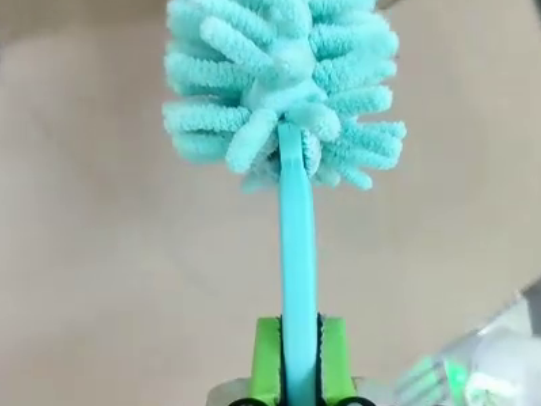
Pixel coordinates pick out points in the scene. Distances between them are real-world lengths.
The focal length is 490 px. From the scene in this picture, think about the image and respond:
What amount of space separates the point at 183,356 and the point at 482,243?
0.390 m

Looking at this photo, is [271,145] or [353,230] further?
[353,230]

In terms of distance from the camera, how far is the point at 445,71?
57.2 centimetres

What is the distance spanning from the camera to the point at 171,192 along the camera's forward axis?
1.318 ft

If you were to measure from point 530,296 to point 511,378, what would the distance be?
5.147 ft

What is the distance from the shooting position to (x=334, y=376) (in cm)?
11.9

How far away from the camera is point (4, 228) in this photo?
1.104 feet

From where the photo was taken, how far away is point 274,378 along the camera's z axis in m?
0.118

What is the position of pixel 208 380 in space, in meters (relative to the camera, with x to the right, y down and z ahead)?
(-0.053, 0.151, 0.399)

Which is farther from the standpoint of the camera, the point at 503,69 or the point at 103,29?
the point at 503,69

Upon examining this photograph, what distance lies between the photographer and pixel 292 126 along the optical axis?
14.5 centimetres

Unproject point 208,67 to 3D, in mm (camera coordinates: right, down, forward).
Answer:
(-19, -42, 146)

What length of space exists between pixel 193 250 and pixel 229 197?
0.186ft

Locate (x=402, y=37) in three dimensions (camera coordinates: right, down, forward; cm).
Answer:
(15.4, -19.5, 54.3)

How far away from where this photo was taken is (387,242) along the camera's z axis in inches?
19.74

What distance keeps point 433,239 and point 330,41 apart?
427 mm

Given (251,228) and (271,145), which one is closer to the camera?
(271,145)

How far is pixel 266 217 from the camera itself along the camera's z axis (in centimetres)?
44.0

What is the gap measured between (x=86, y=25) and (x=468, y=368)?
0.727 metres

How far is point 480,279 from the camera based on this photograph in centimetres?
56.8

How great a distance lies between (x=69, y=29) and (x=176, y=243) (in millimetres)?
203

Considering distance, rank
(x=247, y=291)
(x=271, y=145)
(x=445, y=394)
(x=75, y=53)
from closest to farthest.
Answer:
(x=271, y=145) < (x=75, y=53) < (x=247, y=291) < (x=445, y=394)

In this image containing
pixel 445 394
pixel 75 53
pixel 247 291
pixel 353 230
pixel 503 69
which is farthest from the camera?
pixel 445 394
